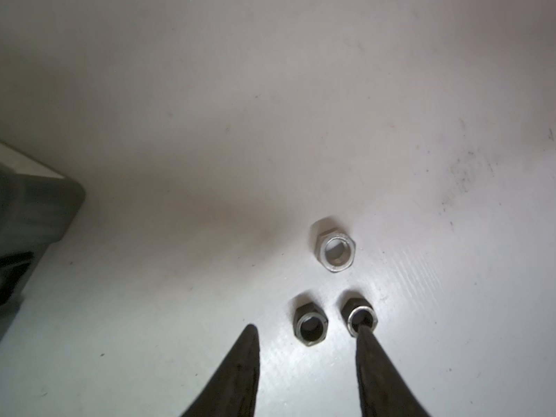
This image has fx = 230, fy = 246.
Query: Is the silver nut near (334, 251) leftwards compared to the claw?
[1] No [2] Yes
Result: 1
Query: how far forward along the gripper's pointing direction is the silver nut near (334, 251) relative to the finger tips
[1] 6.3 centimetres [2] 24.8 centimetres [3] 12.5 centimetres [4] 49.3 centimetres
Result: 1
